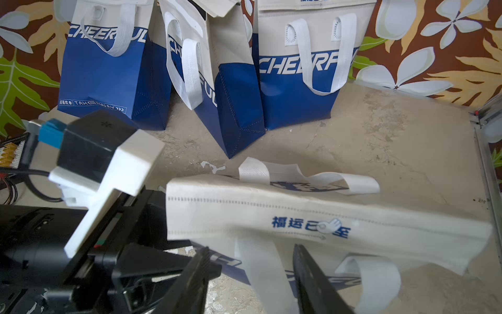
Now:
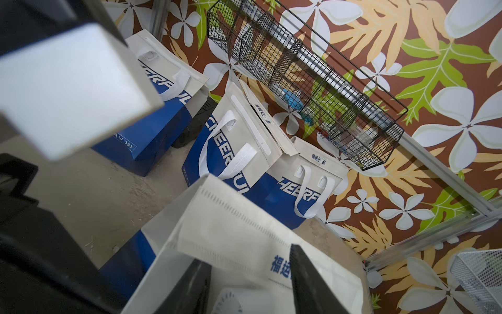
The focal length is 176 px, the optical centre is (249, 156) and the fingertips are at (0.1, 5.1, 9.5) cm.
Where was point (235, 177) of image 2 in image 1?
[203, 85]
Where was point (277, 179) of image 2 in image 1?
[257, 63]
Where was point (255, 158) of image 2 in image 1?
[199, 51]
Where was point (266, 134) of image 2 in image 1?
[193, 10]
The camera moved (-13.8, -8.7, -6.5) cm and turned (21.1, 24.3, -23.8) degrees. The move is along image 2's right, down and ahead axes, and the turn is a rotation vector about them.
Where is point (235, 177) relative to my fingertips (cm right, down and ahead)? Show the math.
Match in image 1: (203, 85)
Lens distortion: small
Corrected for the turn = (203, 85) rotated by (-21.1, -24.3, 23.8) degrees = (144, 117)
Parallax in x = 144 - 235 = -91 px
Pixels from centre = 144 - 249 = -105 px
Depth = (focal length * move right - pixels from centre * move ahead) / parallax = (176 * (-13.8) - (-105) * (-6.5)) / (-91) = (-2428.8 - 682.5) / (-91) = -3111.3 / (-91) = 34.2 cm
Right of the camera ≈ -2.8 cm
Down from the camera ≈ 3.8 cm
From the fingertips = (right, down, depth) - fingertips = (-2.8, 3.8, 34.2) - (0.1, 5.1, 9.5) = (-2.9, -1.3, 24.7) cm
Between the fingers? no
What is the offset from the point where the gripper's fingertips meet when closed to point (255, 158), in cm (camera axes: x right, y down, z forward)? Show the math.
Match in image 1: (199, 51)
Lens distortion: small
Corrected for the turn = (199, 51) rotated by (-21.1, -24.3, 23.8) degrees = (159, 89)
Parallax in x = 159 - 255 = -96 px
Pixels from centre = 159 - 249 = -90 px
Depth = (focal length * move right - pixels from centre * move ahead) / parallax = (176 * (-13.8) - (-90) * (-6.5)) / (-96) = (-2428.8 - 585) / (-96) = -3013.8 / (-96) = 31.4 cm
Right of the camera ≈ 0.9 cm
Down from the camera ≈ 0.3 cm
From the fingertips = (right, down, depth) - fingertips = (0.9, 0.3, 31.4) - (0.1, 5.1, 9.5) = (0.8, -4.8, 21.9) cm
Between the fingers? no
